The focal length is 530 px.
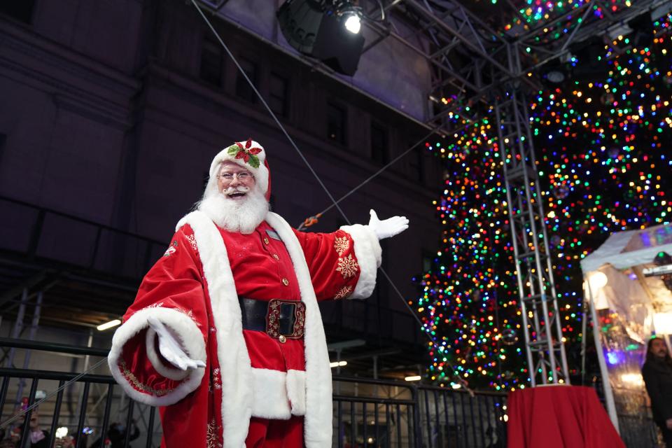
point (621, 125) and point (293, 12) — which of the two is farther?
point (621, 125)

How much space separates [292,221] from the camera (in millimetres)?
11367

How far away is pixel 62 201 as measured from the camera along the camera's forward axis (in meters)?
8.76

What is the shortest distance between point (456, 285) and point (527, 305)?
162cm

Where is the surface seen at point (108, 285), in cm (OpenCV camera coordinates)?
(-363, 99, 841)

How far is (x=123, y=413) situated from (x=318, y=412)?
1007 cm

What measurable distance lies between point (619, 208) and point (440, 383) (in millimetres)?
4870

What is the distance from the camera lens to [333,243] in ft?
8.74

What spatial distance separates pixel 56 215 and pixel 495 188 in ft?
26.9

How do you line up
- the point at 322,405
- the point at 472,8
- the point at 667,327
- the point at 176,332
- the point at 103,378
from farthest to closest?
the point at 472,8 → the point at 667,327 → the point at 103,378 → the point at 322,405 → the point at 176,332

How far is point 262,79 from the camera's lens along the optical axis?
38.7 feet

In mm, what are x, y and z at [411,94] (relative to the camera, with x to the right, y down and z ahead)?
(1666, -2859, 11680)

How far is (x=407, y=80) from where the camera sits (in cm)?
1180

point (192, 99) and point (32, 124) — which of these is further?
point (192, 99)

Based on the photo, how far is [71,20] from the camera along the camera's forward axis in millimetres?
9648

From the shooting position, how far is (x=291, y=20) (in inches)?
295

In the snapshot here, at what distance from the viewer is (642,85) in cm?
880

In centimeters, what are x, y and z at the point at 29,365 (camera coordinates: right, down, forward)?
(-559, 258, 960)

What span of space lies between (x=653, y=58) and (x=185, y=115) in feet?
27.6

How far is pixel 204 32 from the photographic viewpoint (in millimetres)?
11070

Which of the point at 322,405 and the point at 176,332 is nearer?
the point at 176,332

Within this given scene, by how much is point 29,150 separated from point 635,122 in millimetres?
9989

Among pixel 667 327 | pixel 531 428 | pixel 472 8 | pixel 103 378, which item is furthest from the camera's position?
pixel 472 8
